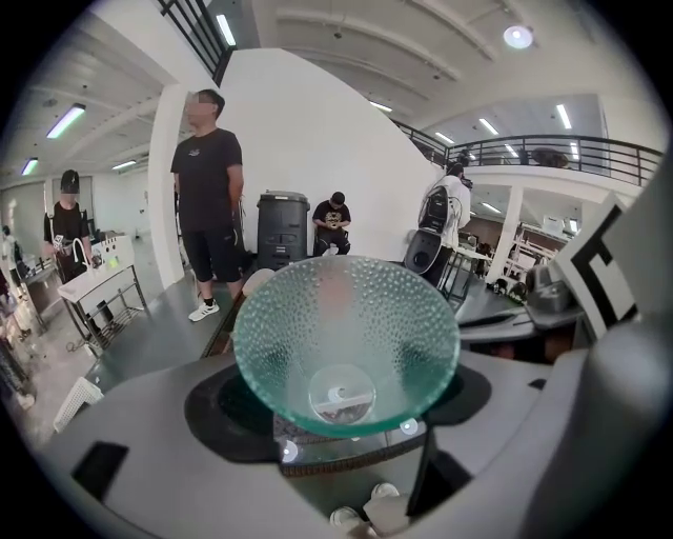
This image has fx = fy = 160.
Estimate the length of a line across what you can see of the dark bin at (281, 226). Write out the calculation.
True span ≈ 54.4 cm
Edge pixels: (258, 230), (306, 231)
Span in the image = √((306 - 258)² + (231 - 230)²) = 48 px
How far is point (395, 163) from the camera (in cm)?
233.2
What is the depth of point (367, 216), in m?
2.556
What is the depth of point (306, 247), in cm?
198.2
